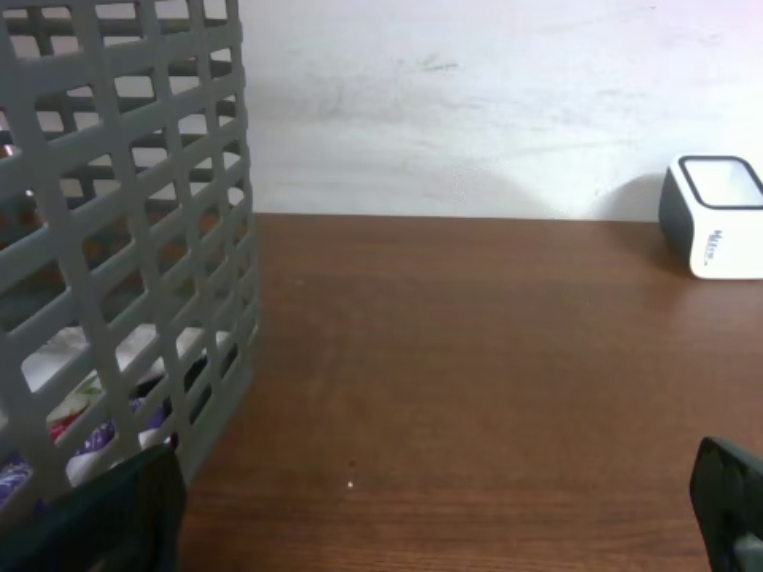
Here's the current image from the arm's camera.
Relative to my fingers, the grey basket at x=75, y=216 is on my left.
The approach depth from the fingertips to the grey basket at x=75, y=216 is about 8.6 cm.
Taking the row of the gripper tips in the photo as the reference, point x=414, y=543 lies below it.
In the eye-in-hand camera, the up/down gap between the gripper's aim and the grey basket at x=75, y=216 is 2.0 cm up.
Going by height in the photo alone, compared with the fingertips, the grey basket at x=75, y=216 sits higher.
